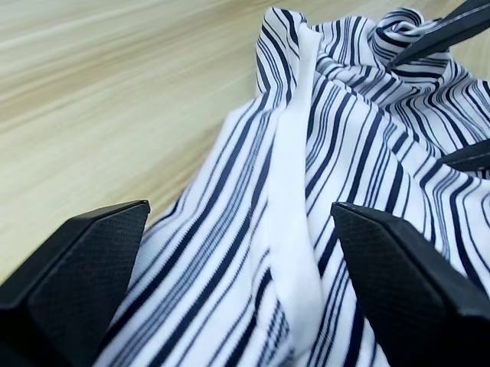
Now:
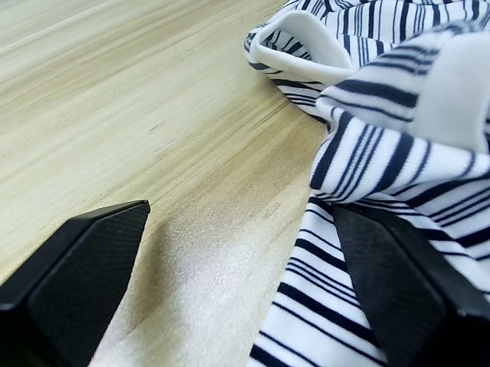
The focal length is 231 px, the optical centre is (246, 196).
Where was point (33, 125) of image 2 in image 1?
out of view
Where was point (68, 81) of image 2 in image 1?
out of view
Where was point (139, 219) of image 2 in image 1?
on the gripper
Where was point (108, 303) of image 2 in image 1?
on the gripper
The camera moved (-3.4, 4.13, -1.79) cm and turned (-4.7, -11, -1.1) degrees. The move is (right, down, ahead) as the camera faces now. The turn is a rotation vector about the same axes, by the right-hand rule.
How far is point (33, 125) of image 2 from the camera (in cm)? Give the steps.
In image 1: out of view, so can't triangulate
Depth ≈ 14.2 cm
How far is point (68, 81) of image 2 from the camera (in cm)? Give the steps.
In image 1: out of view, so can't triangulate
Depth ≈ 16.4 cm
